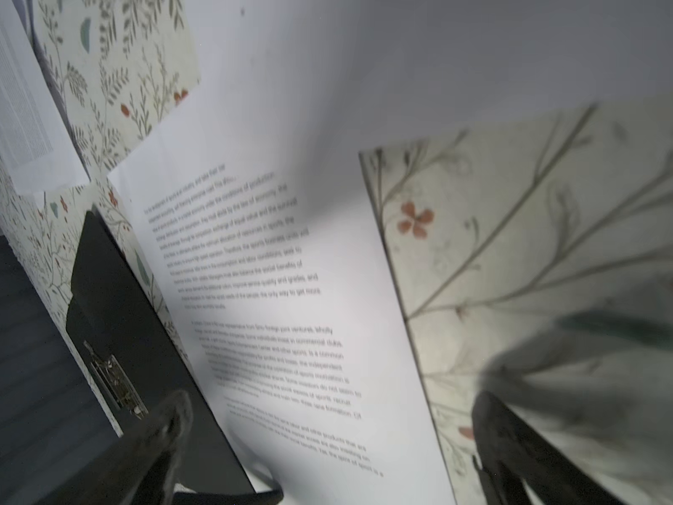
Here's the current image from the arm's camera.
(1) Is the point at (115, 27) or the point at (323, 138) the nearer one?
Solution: The closer one is the point at (323, 138).
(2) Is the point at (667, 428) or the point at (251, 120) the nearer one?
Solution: The closer one is the point at (667, 428).
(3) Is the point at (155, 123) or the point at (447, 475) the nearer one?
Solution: The closer one is the point at (447, 475).
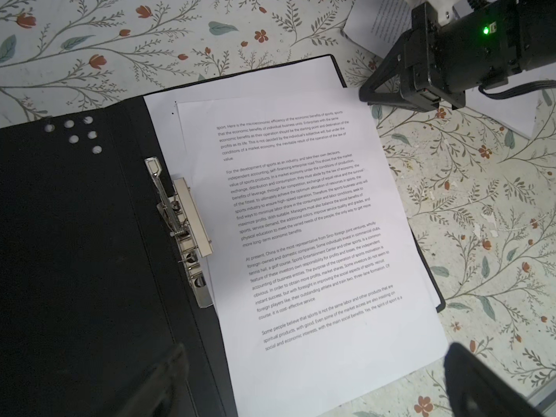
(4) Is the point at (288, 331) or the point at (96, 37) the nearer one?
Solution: The closer one is the point at (288, 331).
